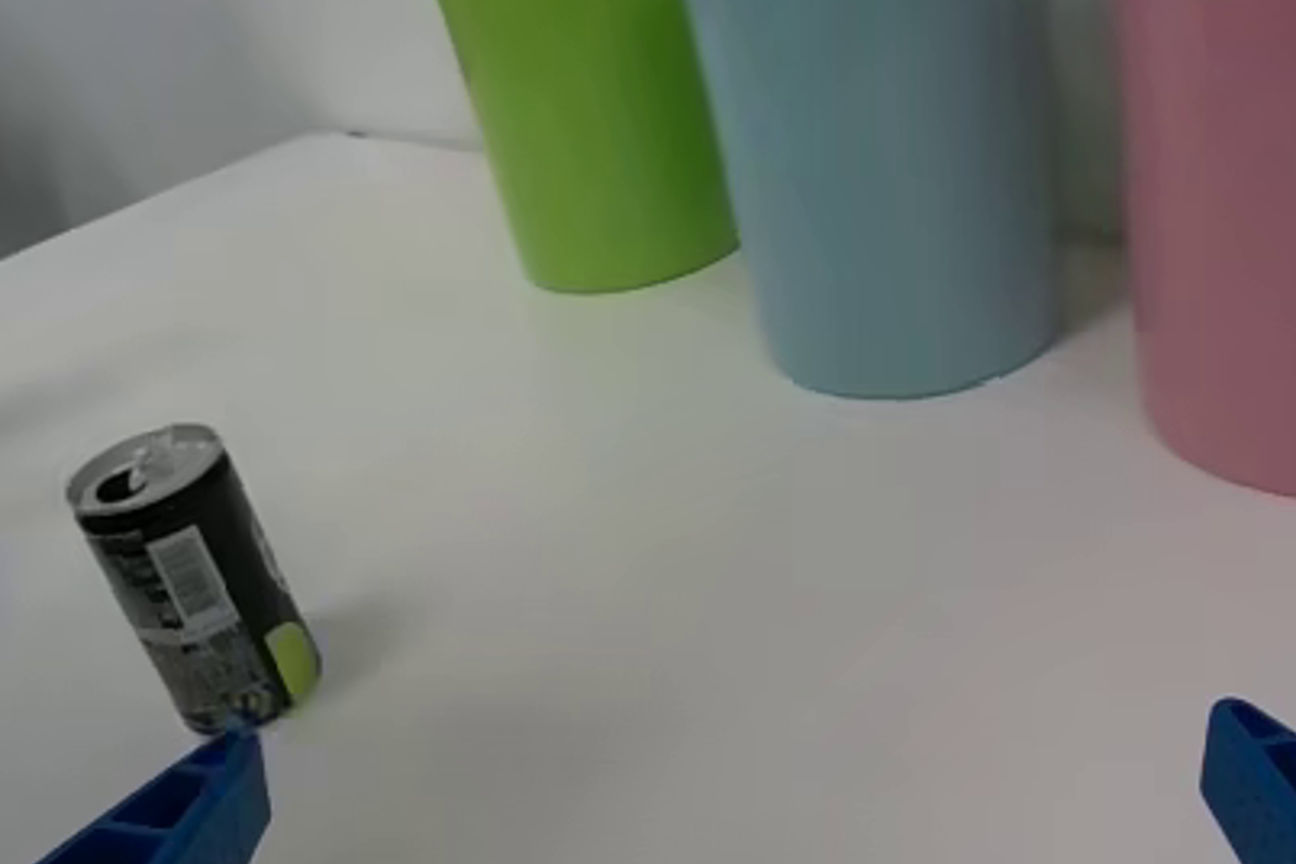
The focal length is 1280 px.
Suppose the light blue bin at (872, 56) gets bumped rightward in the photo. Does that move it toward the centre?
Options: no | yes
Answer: no
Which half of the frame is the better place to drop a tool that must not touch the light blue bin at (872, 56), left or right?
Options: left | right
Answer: left
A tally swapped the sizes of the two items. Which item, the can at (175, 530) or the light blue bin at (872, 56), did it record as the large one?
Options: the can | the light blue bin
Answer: the can
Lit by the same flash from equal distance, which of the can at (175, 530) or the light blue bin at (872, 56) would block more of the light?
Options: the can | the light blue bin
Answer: the light blue bin
